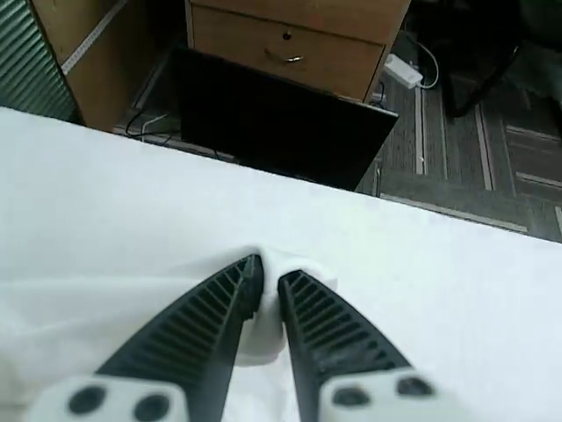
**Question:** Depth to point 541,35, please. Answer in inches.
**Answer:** 49.8in

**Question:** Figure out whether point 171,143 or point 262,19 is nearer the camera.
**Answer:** point 262,19

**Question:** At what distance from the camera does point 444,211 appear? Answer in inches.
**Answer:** 52.7in

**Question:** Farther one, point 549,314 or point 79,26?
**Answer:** point 79,26

